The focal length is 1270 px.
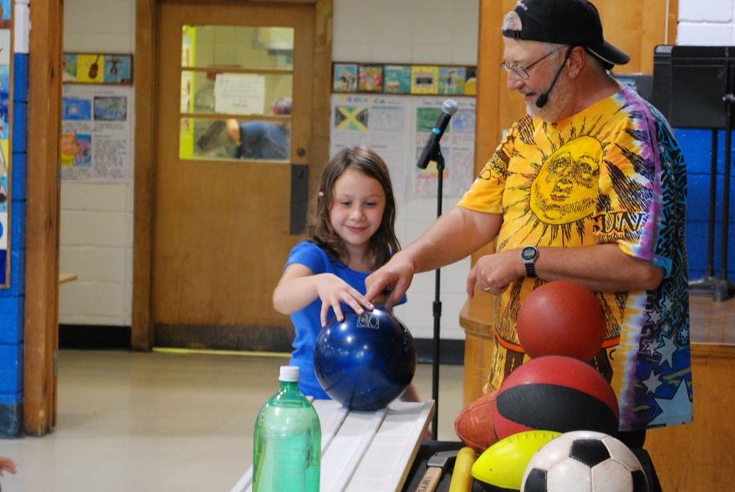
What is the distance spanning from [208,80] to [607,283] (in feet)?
20.8

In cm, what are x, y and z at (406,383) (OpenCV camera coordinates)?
(7, 26, 243)

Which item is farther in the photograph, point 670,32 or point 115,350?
point 115,350

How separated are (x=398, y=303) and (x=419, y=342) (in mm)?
5770

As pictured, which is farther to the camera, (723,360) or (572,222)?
(723,360)

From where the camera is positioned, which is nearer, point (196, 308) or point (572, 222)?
point (572, 222)

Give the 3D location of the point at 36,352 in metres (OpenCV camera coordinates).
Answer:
(-1.51, 0.48, 5.81)

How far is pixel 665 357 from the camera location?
236 cm

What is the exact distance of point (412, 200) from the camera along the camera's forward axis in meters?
8.18

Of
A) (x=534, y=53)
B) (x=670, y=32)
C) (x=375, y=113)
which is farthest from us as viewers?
(x=375, y=113)

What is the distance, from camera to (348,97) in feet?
26.7

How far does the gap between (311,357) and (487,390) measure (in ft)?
1.69

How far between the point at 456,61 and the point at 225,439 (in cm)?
329

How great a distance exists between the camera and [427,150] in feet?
14.6

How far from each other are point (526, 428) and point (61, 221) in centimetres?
700

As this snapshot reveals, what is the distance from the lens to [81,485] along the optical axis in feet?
16.3

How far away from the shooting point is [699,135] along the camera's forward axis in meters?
5.21

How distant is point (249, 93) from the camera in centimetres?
829

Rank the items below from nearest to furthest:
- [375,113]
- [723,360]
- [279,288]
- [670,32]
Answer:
[279,288]
[723,360]
[670,32]
[375,113]

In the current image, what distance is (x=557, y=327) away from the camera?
2.14 meters

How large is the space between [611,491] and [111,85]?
7.05 metres

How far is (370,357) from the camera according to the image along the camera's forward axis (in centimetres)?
233

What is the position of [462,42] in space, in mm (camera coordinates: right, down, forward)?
(606, -1297, 8095)
